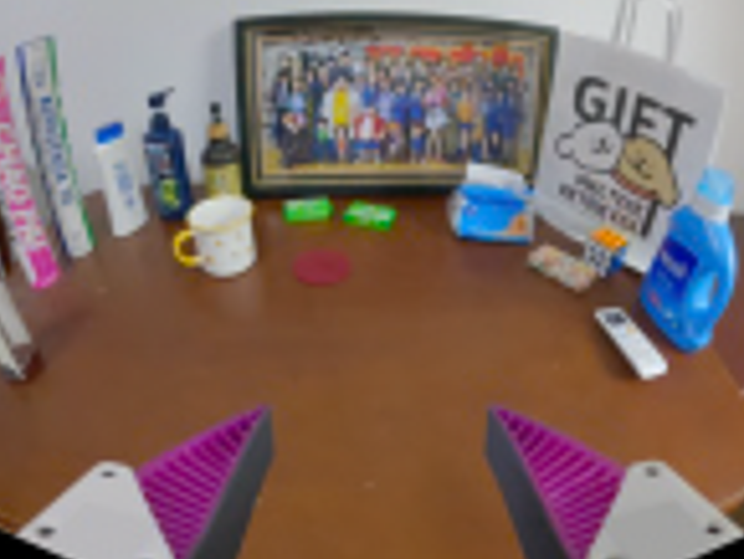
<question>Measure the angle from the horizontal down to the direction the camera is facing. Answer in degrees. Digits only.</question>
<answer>38</answer>
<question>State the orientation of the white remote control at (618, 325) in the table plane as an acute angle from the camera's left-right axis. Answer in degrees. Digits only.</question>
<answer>79</answer>
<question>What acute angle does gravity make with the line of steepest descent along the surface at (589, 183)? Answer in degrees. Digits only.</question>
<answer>4</answer>
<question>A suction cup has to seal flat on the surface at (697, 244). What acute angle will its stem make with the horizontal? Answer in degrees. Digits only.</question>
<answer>2</answer>
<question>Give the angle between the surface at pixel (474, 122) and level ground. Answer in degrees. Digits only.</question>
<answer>79</answer>
